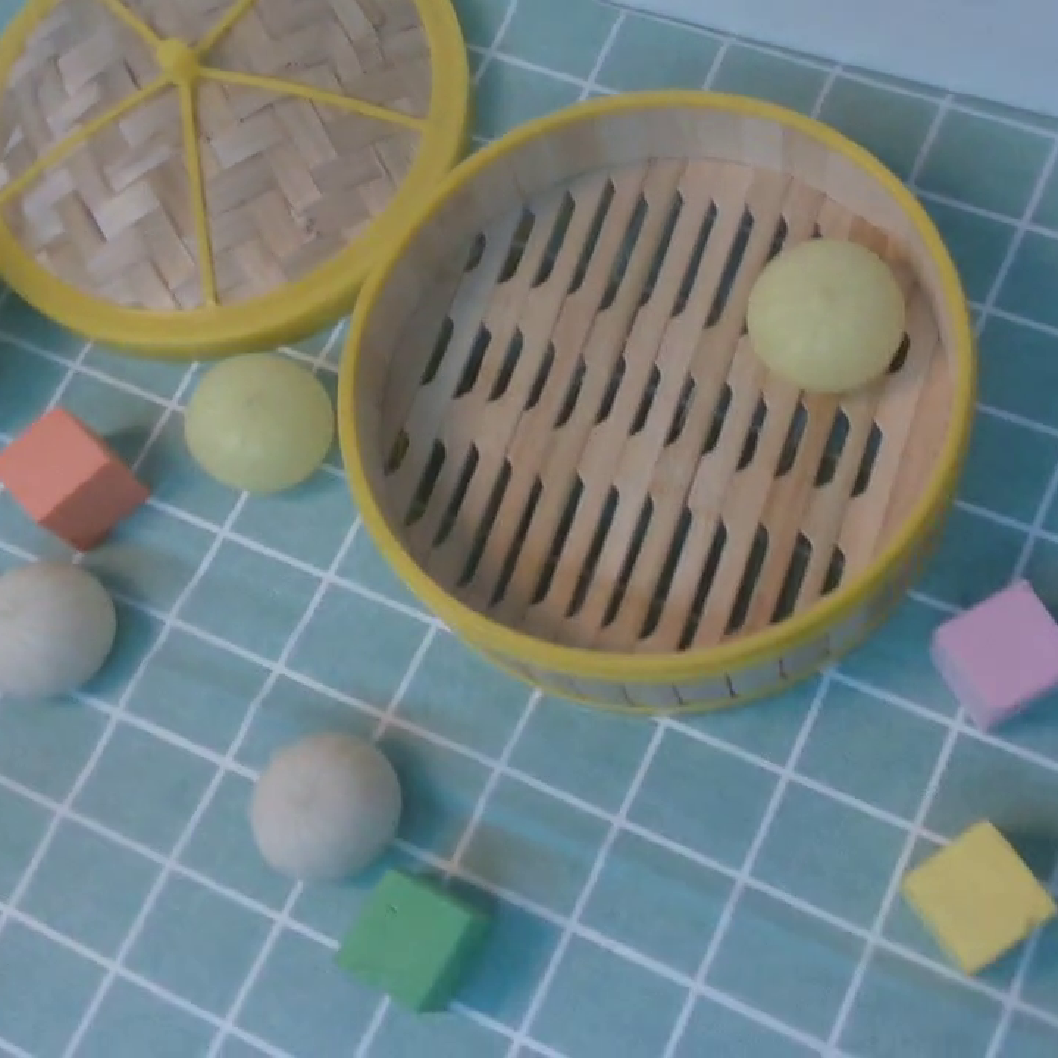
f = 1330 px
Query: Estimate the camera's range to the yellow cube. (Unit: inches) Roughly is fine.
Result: 16
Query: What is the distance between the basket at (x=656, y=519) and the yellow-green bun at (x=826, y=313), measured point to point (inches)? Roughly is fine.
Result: 4
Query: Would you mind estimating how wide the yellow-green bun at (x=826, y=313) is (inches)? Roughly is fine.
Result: 2
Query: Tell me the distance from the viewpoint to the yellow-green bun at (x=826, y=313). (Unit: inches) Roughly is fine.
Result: 17
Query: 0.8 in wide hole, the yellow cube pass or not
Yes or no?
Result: No
